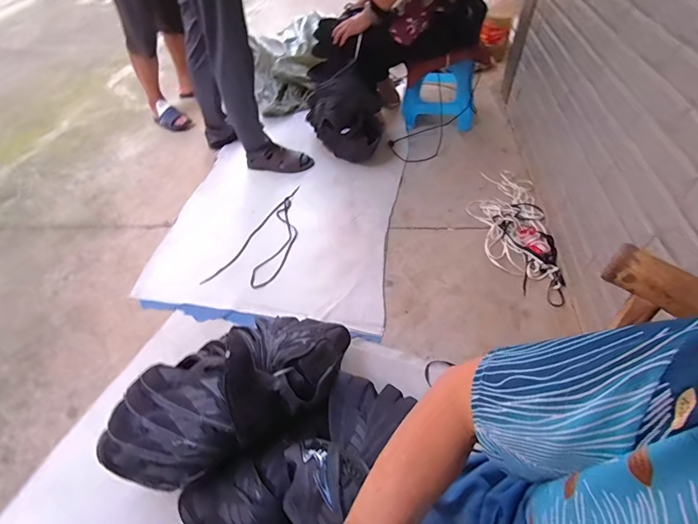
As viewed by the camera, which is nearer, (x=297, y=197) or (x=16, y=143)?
(x=297, y=197)

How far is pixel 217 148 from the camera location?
1732mm

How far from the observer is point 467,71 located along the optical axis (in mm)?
1595

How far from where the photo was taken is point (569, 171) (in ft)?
3.835

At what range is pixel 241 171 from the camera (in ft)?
5.088

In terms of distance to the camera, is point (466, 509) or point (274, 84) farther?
point (274, 84)

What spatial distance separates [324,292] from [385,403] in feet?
1.367

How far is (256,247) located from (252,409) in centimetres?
70.7

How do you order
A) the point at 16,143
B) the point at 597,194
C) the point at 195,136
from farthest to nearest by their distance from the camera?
the point at 16,143 → the point at 195,136 → the point at 597,194

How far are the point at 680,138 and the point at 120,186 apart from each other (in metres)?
1.861

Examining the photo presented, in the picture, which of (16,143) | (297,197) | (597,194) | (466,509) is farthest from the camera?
(16,143)

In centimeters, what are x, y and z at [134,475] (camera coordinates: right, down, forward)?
(-37.7, 37.5, 68.3)

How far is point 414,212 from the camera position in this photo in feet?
4.609

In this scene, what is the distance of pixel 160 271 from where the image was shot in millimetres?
1261

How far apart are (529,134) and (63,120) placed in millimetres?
2426

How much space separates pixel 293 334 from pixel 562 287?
0.788 meters

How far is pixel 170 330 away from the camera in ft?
3.611

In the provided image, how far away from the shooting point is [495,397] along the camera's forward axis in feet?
0.965

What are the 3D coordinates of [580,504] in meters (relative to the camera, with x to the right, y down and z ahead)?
(0.137, 0.144, 0.231)

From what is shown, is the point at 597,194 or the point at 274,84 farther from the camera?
the point at 274,84

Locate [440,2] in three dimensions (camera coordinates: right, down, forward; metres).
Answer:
(0.333, -0.944, 1.414)

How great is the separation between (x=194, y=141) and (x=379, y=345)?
138.2cm

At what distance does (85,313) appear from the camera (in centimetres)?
116.0
